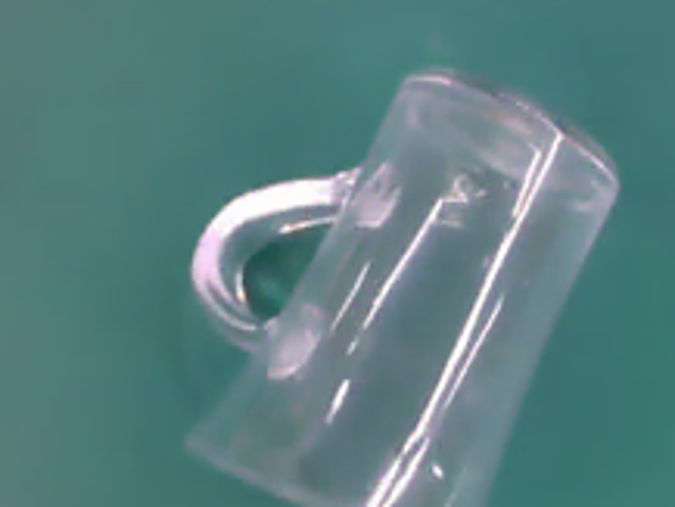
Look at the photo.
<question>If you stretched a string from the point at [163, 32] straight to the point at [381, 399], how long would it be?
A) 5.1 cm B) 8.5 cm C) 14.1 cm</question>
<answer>C) 14.1 cm</answer>
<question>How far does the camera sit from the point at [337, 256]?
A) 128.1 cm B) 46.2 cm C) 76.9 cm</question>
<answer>B) 46.2 cm</answer>
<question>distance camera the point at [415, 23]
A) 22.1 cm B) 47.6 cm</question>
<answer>B) 47.6 cm</answer>
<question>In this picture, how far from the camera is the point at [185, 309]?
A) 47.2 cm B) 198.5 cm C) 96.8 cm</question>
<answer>A) 47.2 cm</answer>
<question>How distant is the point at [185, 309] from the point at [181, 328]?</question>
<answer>0.6 cm.</answer>
